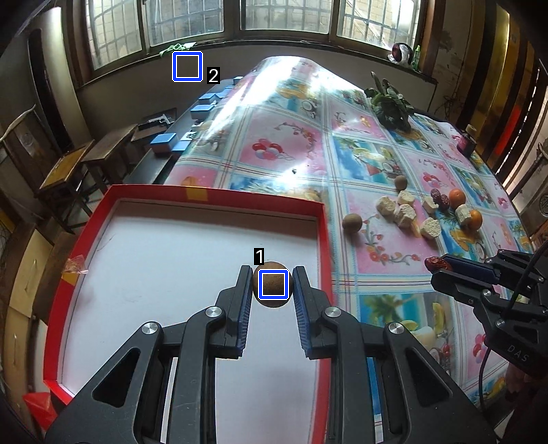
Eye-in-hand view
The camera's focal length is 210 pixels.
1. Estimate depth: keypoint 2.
0.969 m
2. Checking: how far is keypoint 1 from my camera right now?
0.107 m
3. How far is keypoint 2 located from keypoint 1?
1.432 m
